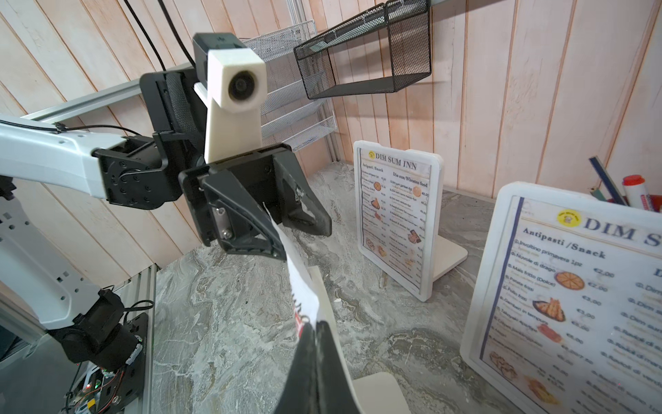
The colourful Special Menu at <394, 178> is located 10.7 inches from the end effector's fingertips.
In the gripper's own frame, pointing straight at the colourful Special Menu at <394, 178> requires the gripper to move down.
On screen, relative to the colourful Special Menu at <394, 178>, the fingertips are lower.
